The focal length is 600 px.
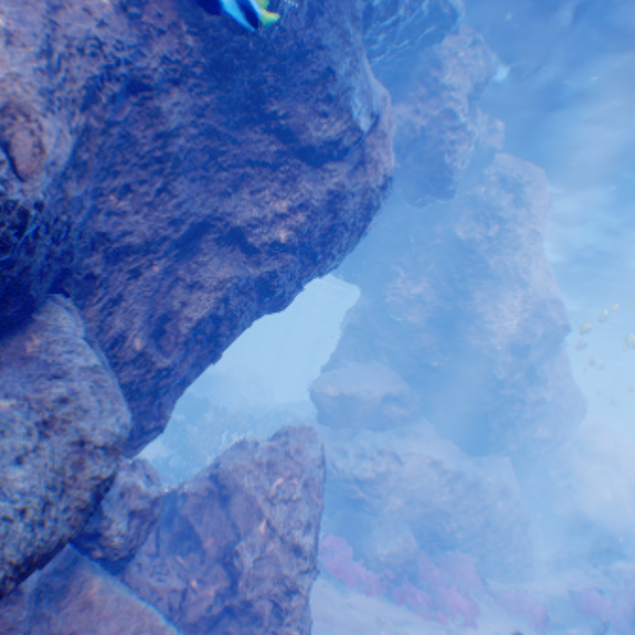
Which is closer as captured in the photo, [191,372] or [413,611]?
[191,372]

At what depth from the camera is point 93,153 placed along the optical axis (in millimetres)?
5184

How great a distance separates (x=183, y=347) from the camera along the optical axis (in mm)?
7257

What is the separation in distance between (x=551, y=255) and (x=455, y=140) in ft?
53.3

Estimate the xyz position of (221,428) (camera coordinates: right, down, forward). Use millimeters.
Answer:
(-3765, 4241, 23202)

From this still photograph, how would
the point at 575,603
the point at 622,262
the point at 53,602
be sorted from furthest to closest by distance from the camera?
the point at 622,262, the point at 575,603, the point at 53,602

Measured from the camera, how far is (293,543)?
877cm

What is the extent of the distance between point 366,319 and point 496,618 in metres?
9.70

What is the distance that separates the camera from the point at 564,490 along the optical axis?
26910 mm

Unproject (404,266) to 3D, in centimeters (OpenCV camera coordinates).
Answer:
(282, -173, 2019)

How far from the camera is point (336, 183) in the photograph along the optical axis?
7969 millimetres

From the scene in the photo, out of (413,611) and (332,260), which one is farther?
(413,611)

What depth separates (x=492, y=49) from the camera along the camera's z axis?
14.0 m

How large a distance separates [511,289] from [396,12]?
443 inches

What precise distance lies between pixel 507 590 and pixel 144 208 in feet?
53.7

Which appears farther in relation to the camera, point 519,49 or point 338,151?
point 519,49

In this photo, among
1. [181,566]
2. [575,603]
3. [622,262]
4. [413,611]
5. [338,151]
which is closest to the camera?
[338,151]

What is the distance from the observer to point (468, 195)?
1848 cm

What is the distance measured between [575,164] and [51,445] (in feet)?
59.7

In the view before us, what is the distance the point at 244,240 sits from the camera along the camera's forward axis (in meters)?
7.65

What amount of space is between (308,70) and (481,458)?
15.6 m

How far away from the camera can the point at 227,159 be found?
283 inches

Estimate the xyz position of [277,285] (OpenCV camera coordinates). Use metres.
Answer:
(-0.57, -0.46, 8.32)
